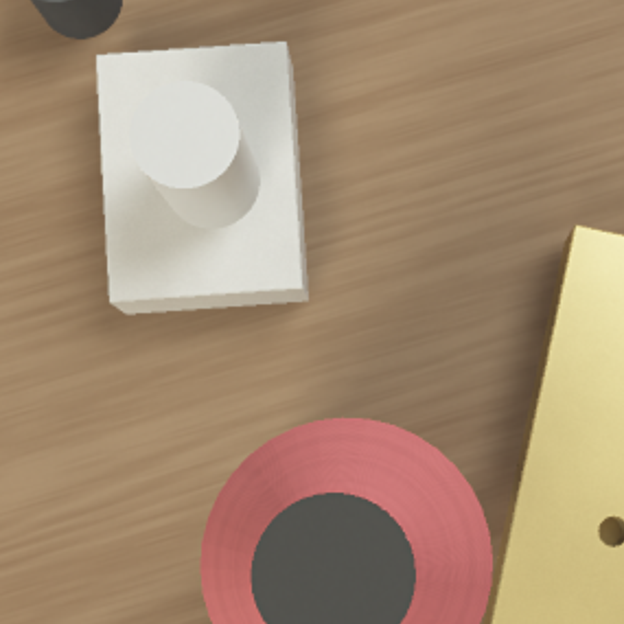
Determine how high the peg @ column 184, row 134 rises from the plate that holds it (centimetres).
Approx. 4.5cm.

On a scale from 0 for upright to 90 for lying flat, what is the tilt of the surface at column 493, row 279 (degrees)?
Approx. 90°.

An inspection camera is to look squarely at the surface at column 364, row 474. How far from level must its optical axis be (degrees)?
Approx. 32°.

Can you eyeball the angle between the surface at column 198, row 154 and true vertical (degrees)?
Approx. 90°.

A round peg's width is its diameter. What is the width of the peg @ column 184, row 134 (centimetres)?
Approx. 2.9cm.

